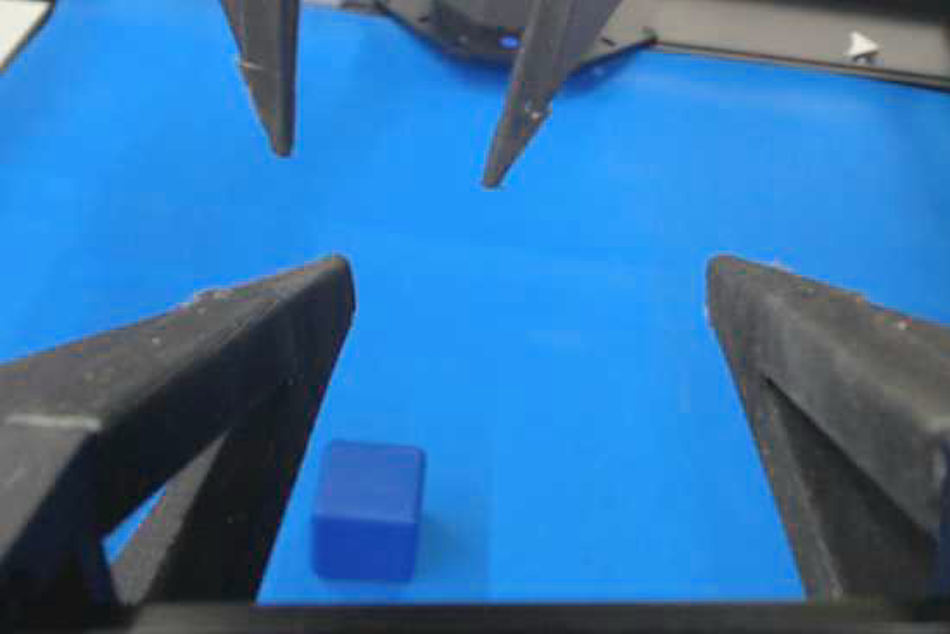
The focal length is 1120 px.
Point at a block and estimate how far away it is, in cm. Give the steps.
Location: (368, 510)
Edge pixels: (361, 580), (372, 442)
Span in pixels = sqrt((372 - 361)**2 + (580 - 442)**2) = 138 px
True span ~ 5.2 cm
Distance from the camera = focal length * true span / span in pixels = 1120 * 5.2 / 138 = 42.2 cm
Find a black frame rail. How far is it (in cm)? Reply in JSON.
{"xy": [778, 40], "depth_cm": 82.3}
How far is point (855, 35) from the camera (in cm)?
84.3
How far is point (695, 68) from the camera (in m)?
0.787
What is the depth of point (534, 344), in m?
0.554
